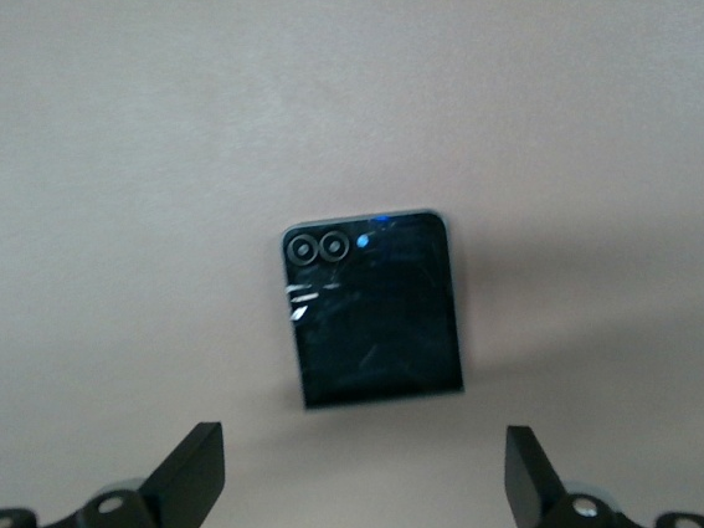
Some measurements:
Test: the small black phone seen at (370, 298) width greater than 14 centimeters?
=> No.
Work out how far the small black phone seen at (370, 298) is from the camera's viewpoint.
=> 21.4 centimeters.
